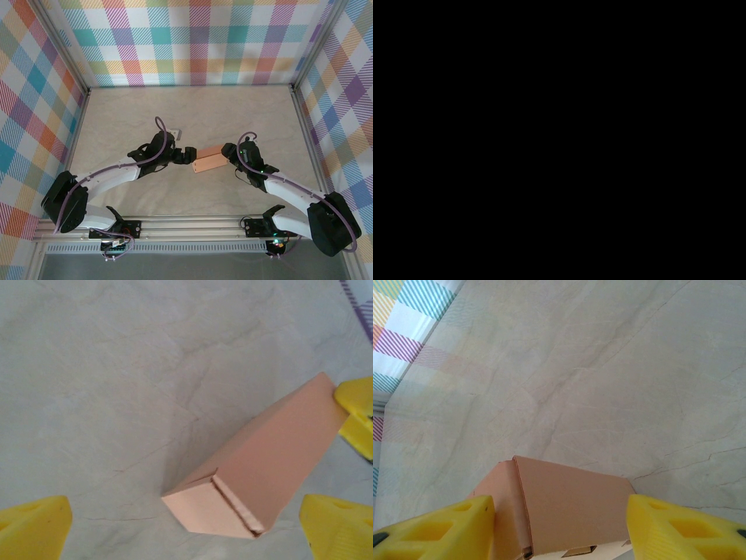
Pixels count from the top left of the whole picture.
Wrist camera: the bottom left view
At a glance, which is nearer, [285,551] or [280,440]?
[280,440]

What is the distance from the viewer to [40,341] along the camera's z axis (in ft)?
0.666

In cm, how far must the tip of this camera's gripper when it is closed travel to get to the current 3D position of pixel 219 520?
5.8

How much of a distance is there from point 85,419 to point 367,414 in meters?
0.216

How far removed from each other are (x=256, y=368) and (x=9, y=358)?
0.897 ft

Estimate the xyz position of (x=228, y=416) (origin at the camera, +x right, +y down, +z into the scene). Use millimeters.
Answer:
(53, -5, 267)

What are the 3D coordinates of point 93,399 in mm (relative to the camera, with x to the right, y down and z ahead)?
(-82, -19, 208)

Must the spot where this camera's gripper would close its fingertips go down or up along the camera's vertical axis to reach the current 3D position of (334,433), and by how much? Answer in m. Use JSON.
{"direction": "up", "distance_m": 0.026}

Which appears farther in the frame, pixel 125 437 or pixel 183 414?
pixel 183 414

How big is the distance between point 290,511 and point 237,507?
0.187 m

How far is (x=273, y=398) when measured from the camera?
307 mm

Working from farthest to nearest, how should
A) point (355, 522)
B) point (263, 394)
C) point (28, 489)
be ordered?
point (263, 394), point (28, 489), point (355, 522)

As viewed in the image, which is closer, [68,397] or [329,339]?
[68,397]

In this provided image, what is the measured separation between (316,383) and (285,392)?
0.145 metres

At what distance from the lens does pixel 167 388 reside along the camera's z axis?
9.59 inches

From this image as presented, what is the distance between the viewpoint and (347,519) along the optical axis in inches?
2.70

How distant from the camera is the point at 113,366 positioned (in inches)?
8.86

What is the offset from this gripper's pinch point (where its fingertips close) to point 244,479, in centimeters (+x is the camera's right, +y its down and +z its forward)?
(3.1, -0.4, 2.7)

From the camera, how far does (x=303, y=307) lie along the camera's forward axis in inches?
16.04

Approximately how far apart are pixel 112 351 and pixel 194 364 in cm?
9.3

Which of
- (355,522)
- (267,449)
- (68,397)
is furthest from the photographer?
(68,397)

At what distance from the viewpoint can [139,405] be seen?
0.225 metres

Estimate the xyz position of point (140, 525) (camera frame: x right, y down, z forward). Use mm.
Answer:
(-37, 90, 194)

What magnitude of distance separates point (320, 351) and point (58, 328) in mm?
394

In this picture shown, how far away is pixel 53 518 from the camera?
0.082 meters

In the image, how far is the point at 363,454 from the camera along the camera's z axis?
0.723ft

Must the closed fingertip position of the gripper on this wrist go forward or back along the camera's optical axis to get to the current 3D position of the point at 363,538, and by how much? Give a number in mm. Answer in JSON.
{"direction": "back", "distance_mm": 31}
